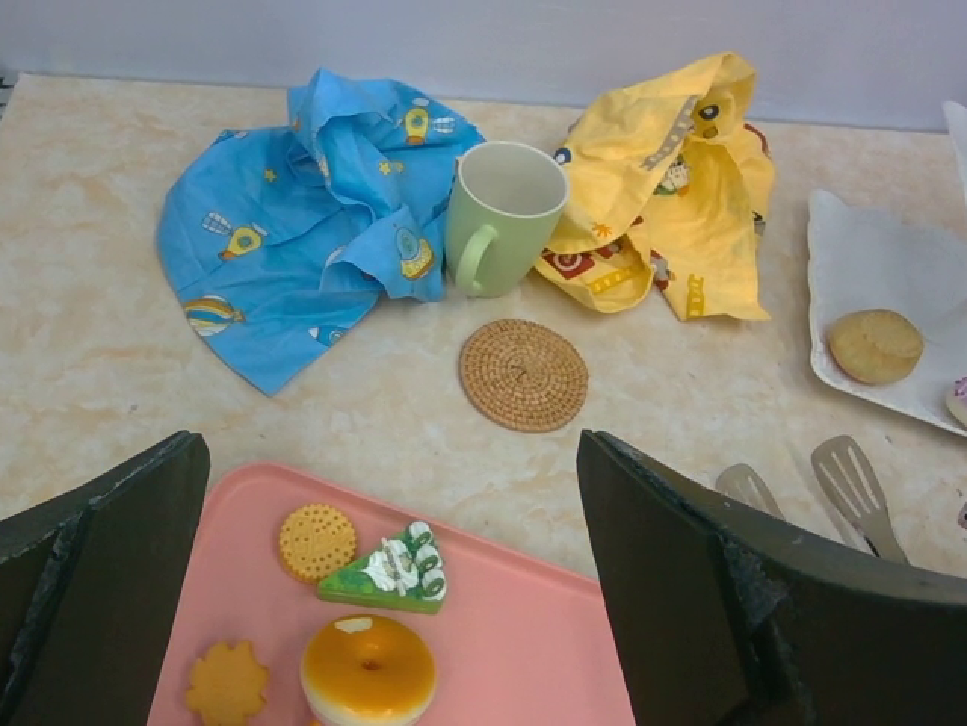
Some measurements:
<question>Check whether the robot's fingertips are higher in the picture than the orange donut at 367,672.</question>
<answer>yep</answer>
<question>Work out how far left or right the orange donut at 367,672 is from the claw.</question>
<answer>left 11 mm</answer>
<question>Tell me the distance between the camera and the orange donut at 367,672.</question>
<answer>324 mm</answer>
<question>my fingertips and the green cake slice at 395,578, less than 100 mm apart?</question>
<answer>nope</answer>
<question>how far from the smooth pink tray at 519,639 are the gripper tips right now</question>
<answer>286 mm</answer>
